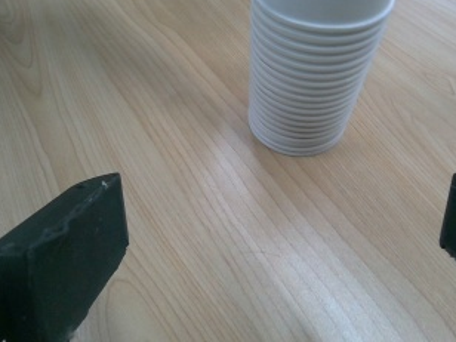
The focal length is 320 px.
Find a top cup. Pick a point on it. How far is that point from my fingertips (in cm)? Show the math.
Where the fingertips would meet: pixel (279, 188), depth ≈ 11.2 cm
Top cup: pixel (324, 6), depth ≈ 13.6 cm
Ahead = object depth − fingertip depth = 13.6 − 11.2 = 2.4 cm
Right of the fingertips ≈ 2.1 cm
Down from the fingertips ≈ -7.6 cm
Straight-line distance = √(ahead² + right² + down²) = √(2.4² + 2.1² + (-7.6)²) = 8.2 cm
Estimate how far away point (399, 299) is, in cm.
17.2
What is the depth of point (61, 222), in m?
0.06
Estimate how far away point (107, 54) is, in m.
0.28
